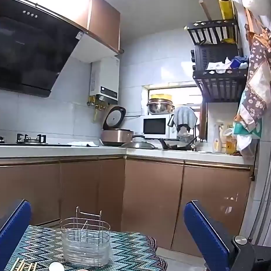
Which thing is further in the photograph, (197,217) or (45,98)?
(45,98)

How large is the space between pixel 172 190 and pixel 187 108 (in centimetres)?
71.9

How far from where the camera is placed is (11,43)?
0.75 meters

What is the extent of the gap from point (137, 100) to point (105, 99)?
36.6cm

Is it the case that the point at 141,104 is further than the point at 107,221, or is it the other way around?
the point at 141,104

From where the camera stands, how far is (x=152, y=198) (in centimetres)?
120.8

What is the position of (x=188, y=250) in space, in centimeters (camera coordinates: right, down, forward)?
(39.9, 78.0, 102.9)

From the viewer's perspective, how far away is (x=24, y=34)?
0.79 meters

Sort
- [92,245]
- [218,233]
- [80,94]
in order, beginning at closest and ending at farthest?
[218,233] → [92,245] → [80,94]

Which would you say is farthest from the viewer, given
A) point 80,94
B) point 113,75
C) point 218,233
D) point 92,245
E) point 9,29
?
point 113,75

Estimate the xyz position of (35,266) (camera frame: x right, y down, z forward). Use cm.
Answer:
(-27.3, 37.4, 35.1)

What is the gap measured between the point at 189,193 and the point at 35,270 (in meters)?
0.97

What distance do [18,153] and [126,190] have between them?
0.88m

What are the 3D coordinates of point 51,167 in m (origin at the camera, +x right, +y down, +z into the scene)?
(-0.393, 0.148, 0.770)

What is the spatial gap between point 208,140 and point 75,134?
1.24 metres

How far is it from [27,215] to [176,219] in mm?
1186

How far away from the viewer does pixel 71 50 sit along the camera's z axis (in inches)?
45.48

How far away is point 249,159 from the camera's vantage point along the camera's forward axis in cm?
89.8

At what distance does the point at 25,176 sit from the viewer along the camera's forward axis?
0.65m

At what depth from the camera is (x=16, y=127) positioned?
110.0 cm

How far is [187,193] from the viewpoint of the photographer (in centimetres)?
109.3

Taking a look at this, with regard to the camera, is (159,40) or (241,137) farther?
(159,40)

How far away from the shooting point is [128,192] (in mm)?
1302
